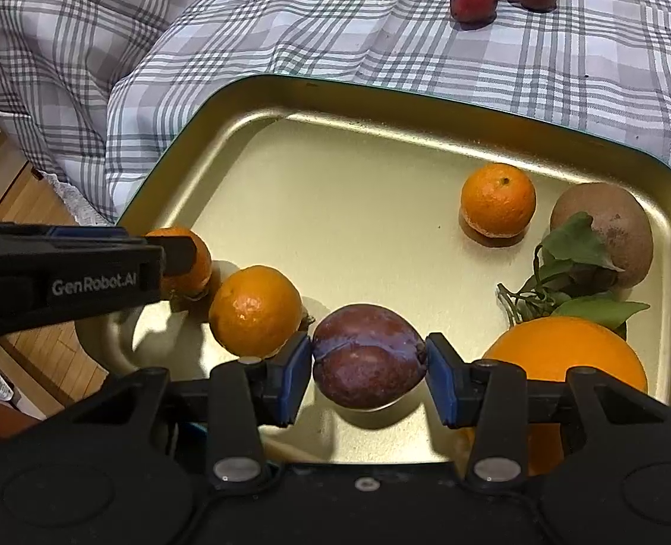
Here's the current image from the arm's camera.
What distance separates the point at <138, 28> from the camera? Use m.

0.429 metres

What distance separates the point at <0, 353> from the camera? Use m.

0.788 metres

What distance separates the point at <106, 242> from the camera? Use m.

0.131 metres

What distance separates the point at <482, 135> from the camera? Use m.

0.244 metres

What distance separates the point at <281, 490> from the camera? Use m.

0.056 metres

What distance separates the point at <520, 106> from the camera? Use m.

0.240 metres

